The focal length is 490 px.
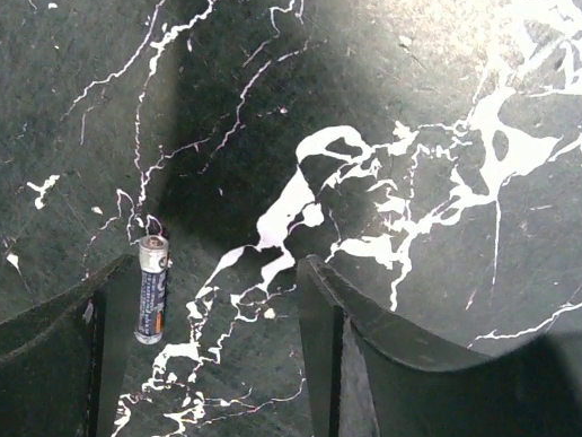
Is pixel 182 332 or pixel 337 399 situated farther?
pixel 182 332

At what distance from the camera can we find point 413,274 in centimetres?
17.2

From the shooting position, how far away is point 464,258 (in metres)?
0.168

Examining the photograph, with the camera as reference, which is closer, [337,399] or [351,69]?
[337,399]

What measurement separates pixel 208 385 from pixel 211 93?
0.394ft

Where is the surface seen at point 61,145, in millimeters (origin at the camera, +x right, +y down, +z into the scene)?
(-75, -24, 153)

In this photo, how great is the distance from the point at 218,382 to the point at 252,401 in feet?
0.054

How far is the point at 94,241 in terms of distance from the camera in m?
0.169

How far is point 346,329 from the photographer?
0.292 feet

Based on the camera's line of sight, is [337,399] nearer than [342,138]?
Yes

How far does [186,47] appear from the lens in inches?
5.44

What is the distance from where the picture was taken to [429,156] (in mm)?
152

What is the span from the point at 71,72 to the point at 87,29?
0.014 meters

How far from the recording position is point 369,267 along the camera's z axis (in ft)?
0.559

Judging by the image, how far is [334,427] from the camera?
91mm

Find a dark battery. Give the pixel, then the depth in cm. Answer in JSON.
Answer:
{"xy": [151, 291], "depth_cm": 16.7}

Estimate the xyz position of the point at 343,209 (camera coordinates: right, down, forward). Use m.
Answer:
(0.016, -0.003, 0.161)

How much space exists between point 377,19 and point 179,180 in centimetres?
7.6
